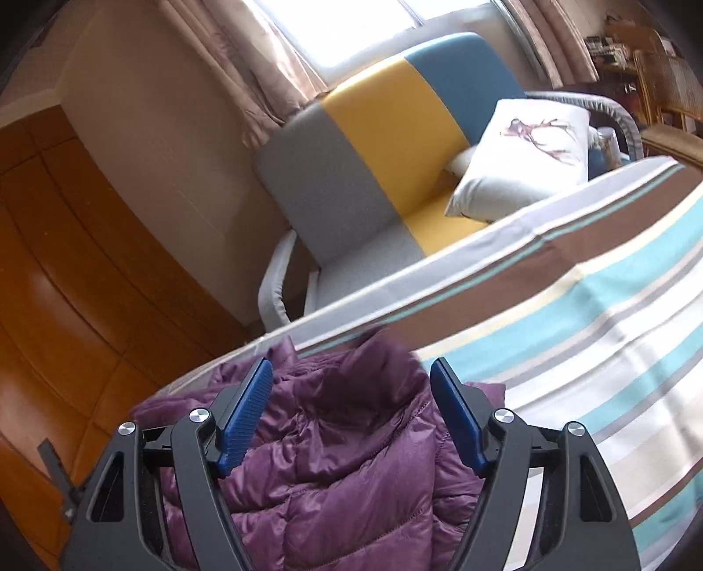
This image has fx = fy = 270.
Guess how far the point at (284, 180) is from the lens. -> ~38.0 in.
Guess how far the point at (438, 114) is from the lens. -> ~31.0 in.
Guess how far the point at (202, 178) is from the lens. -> ~48.0 in.
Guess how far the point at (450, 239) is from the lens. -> ~26.8 in.
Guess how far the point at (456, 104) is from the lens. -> ~30.0 in.
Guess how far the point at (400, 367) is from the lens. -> ~8.2 in.
